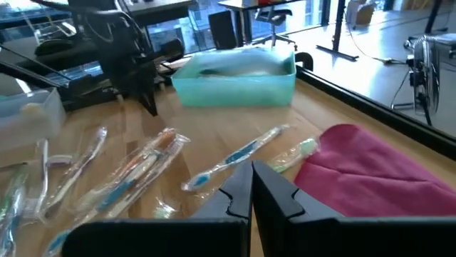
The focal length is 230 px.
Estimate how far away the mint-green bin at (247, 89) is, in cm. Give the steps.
Real size ≈ 25.4 cm
Edges: (172, 77), (295, 77)
Apparent size = 295 - 172 = 123 px
Distance from the camera = focal length × real size / apparent size = 230 × 25.4 / 123 = 47.5 cm
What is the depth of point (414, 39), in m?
3.031
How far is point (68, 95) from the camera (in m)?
0.538
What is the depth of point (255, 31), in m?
3.489
